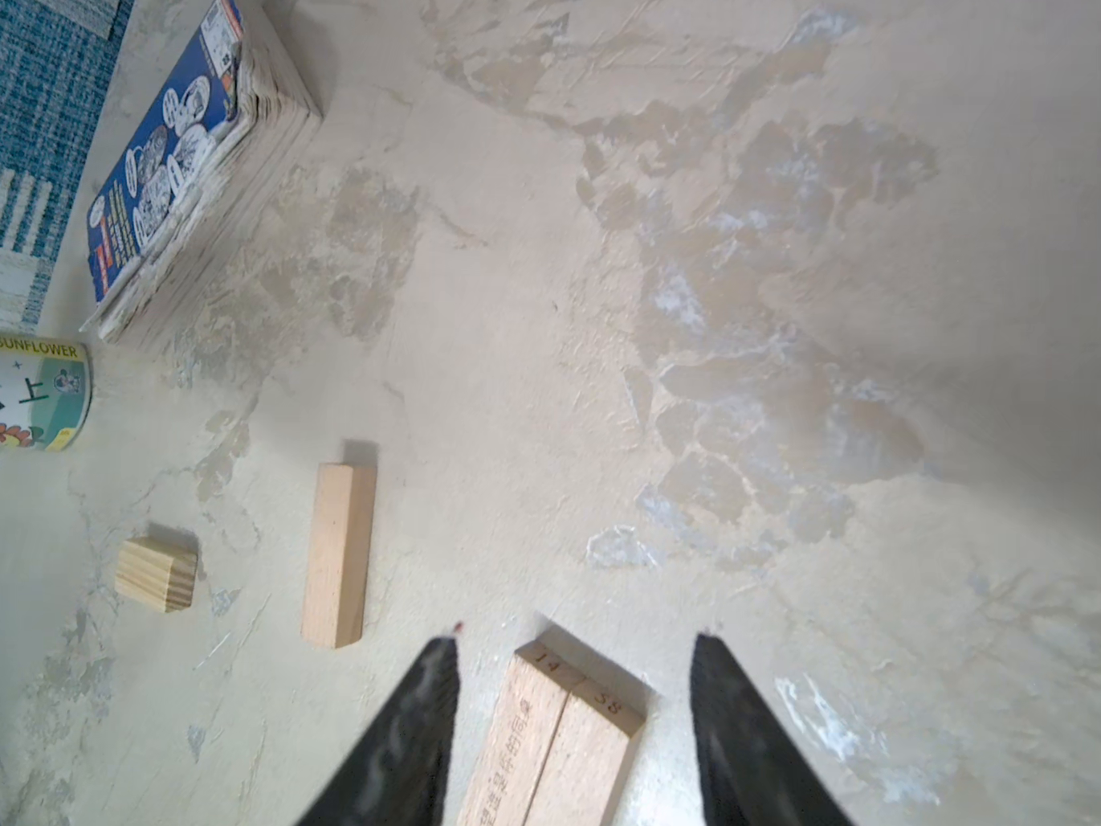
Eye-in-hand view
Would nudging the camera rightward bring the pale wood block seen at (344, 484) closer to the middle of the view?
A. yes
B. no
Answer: B. no
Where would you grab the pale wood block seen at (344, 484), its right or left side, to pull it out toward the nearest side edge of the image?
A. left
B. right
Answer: A. left
